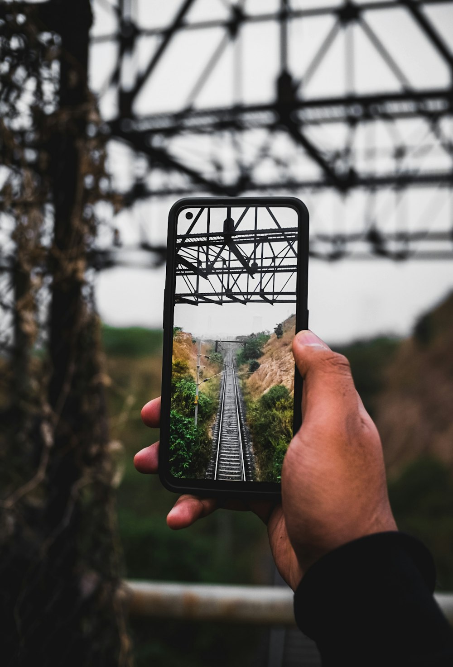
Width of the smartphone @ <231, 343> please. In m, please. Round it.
0.07 m

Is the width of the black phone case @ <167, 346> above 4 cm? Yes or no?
yes

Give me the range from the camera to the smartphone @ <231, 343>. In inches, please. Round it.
I'd say 15 in.

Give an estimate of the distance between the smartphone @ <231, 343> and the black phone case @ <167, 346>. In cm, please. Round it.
Around 4 cm.

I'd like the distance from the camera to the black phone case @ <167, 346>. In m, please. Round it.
0.41 m.

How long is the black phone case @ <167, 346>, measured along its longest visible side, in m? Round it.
Roughly 0.16 m at its longest.

